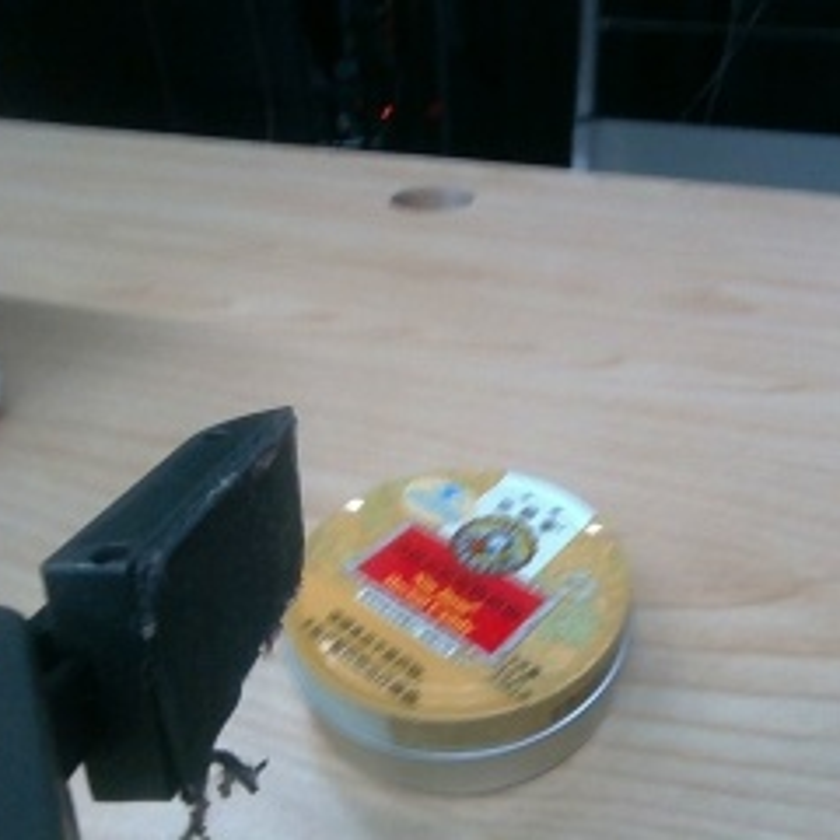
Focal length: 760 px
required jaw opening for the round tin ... 64 millimeters
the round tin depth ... 147 millimeters
